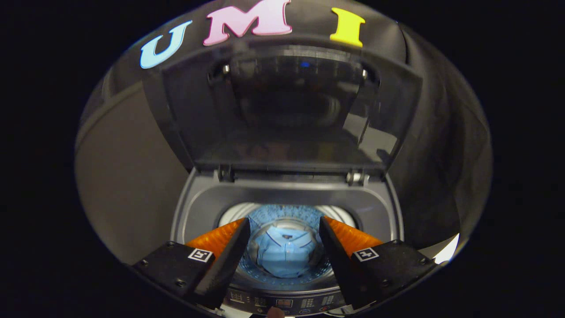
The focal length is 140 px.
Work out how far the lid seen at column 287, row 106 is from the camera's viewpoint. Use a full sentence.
The range from the camera to the lid seen at column 287, row 106 is 15.6 centimeters.

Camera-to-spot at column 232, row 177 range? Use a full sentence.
Measured from the camera, the spot at column 232, row 177 is 23.3 centimeters away.

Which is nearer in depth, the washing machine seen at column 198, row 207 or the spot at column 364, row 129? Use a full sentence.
From the camera's viewpoint, the closer of the washing machine seen at column 198, row 207 and the spot at column 364, row 129 is the spot at column 364, row 129.

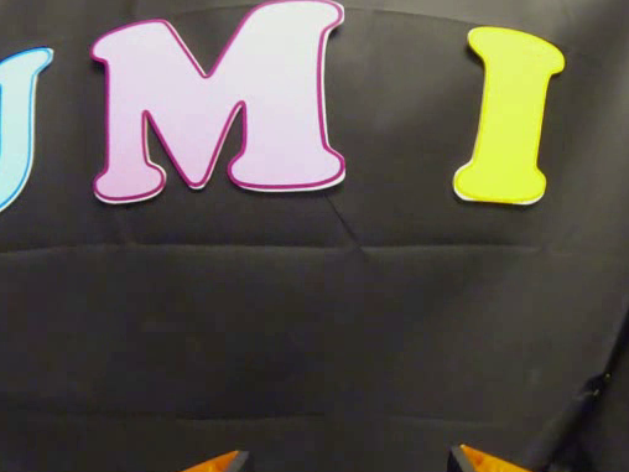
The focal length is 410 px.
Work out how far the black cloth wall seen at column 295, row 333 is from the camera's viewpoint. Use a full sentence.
The range from the camera to the black cloth wall seen at column 295, row 333 is 57.4 centimeters.

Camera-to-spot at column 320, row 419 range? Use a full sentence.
Measured from the camera, the spot at column 320, row 419 is 60.3 centimeters away.

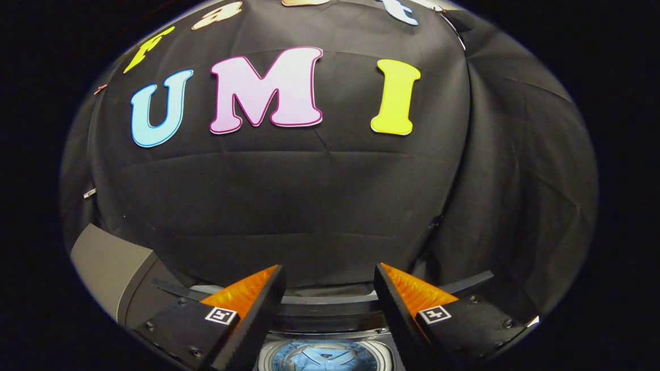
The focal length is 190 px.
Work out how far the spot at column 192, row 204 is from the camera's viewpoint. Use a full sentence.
The range from the camera to the spot at column 192, row 204 is 54.7 centimeters.

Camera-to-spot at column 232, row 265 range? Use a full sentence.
Measured from the camera, the spot at column 232, row 265 is 66.3 centimeters away.

